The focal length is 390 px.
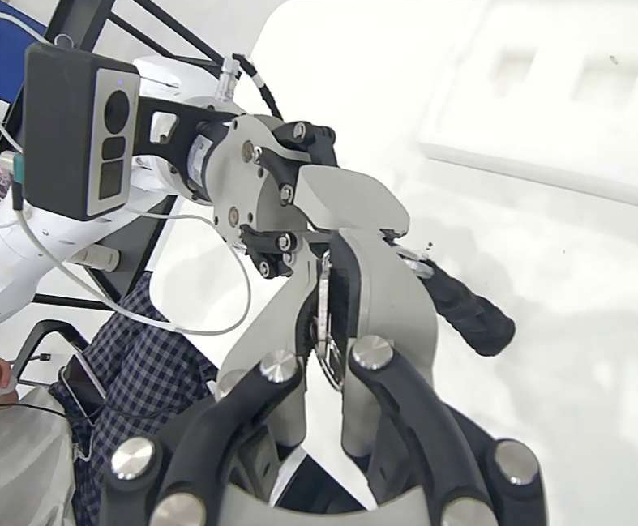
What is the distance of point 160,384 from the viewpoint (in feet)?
2.328

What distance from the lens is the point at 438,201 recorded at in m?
0.445

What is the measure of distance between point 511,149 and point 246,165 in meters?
0.279

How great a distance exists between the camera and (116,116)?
17.2 cm

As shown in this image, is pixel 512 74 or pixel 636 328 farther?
pixel 512 74

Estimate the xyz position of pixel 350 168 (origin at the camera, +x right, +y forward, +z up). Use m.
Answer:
(0.040, 0.527, 0.127)

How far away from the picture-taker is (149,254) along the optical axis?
1.074 m

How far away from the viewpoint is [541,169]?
35.4cm

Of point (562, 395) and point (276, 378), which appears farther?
point (562, 395)

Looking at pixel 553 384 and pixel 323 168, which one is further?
pixel 553 384

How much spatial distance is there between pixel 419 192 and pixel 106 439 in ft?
2.343

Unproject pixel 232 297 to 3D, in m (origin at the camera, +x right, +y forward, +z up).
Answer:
(-0.137, 0.603, -0.055)

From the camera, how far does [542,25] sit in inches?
14.94

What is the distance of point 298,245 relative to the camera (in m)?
0.198

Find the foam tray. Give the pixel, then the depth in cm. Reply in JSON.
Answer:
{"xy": [628, 96], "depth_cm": 32.6}

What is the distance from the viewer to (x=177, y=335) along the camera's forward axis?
70.8 cm

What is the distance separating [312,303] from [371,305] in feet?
0.065

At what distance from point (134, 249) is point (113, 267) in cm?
9.2
